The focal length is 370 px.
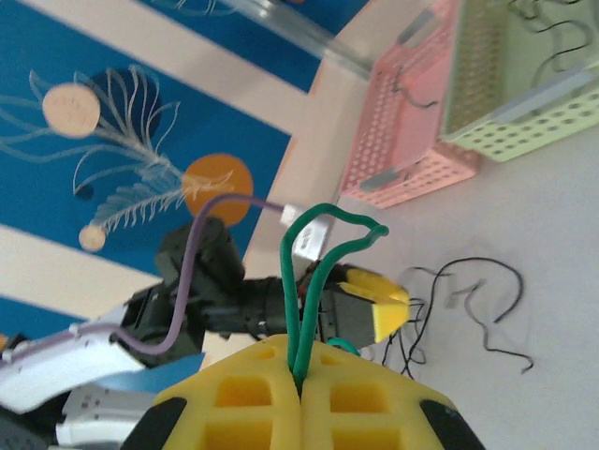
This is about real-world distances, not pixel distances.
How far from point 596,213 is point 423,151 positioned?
0.175 metres

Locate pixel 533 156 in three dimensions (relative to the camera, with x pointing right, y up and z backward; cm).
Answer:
(24.7, 7.2, -38.3)

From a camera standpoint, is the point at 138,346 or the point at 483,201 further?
the point at 483,201

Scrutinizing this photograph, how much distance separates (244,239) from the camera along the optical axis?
0.844m

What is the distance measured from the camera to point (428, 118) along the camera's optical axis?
1.941 feet

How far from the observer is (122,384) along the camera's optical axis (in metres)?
0.768

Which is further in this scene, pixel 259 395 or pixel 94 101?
pixel 94 101

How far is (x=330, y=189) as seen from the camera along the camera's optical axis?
91.1 cm

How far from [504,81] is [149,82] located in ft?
2.176

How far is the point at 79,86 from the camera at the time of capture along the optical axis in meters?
0.730

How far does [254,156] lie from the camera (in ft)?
2.775

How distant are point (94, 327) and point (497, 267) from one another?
1.390 ft

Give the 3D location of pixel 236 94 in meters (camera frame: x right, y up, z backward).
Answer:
(-0.139, 0.296, -0.831)

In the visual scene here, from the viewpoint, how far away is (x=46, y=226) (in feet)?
2.357

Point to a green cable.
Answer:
(316,262)

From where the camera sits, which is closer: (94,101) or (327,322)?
(327,322)

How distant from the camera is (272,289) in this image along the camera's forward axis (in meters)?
0.351

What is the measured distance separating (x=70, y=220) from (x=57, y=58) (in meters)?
0.320
